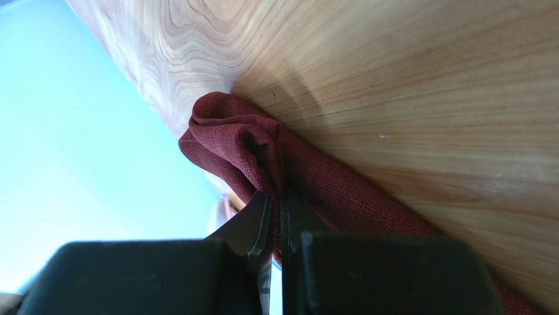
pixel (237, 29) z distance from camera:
4.6 inches
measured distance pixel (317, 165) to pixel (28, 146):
26.3 inches
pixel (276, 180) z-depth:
5.1 inches
